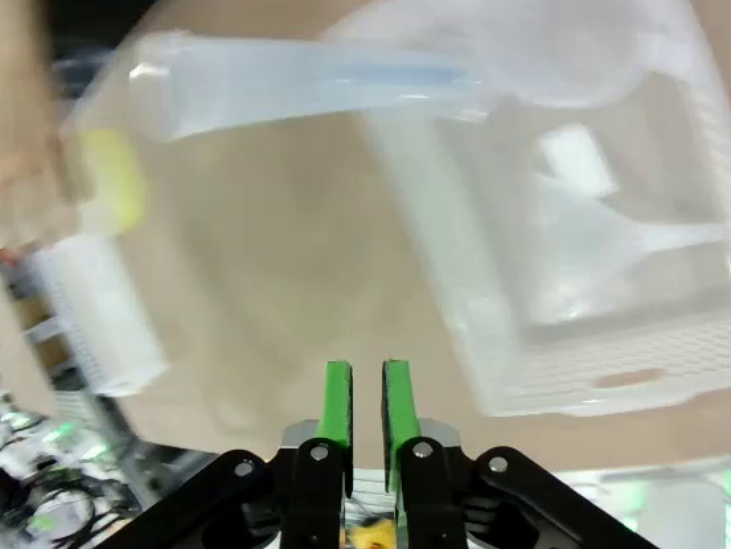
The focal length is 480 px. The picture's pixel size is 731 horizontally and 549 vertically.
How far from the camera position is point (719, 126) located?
0.245 m

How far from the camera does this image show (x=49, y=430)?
2.056 meters

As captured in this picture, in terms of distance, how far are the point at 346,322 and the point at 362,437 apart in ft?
0.484

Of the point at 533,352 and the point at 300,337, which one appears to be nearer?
the point at 533,352

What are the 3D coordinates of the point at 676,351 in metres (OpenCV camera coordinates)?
(0.240, 0.060, 0.312)

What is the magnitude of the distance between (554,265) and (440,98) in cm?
15.4

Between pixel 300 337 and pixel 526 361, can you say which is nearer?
pixel 526 361

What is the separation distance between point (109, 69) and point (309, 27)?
0.352m

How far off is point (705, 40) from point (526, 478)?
301 mm

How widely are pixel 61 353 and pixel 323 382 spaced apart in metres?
3.605

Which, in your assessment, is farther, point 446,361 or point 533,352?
point 446,361

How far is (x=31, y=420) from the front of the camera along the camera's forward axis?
8.443ft

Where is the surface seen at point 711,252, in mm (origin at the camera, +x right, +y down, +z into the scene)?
(245, -15, 276)

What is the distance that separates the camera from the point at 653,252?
30.2 cm

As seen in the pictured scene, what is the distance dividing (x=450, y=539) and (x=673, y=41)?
1.045 ft

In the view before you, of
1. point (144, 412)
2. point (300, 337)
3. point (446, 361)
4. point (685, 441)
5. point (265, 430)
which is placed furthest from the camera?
point (144, 412)

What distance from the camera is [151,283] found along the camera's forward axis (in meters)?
0.664

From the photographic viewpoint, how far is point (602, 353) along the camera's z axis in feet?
1.143

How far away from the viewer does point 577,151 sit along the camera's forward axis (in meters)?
0.308

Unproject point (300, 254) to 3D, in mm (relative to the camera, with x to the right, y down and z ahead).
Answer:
(-65, -20, 480)

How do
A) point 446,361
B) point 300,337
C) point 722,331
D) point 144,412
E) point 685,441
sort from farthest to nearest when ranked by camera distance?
point 144,412
point 300,337
point 446,361
point 685,441
point 722,331

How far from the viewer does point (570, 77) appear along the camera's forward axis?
290mm

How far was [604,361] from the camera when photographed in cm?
34.9
